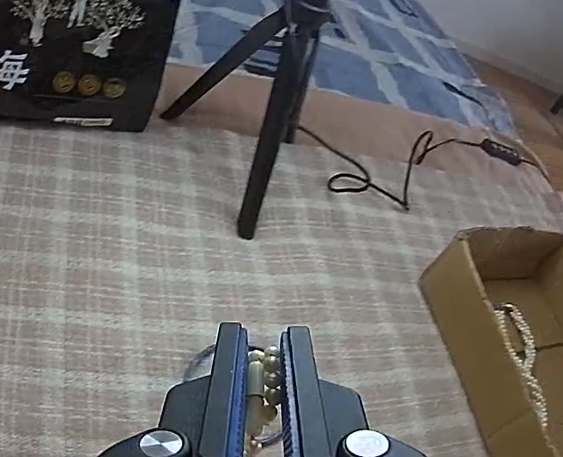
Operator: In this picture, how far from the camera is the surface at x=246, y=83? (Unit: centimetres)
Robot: approx. 53.2 centimetres
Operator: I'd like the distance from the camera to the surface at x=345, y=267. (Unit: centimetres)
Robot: approx. 41.6 centimetres
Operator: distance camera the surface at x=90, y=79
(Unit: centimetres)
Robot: approx. 37.1 centimetres
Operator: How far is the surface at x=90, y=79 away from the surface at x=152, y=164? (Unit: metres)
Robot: approx. 0.083 metres
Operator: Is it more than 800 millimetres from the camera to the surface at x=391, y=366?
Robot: no
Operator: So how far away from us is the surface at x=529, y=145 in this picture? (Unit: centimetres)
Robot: approx. 161.5 centimetres
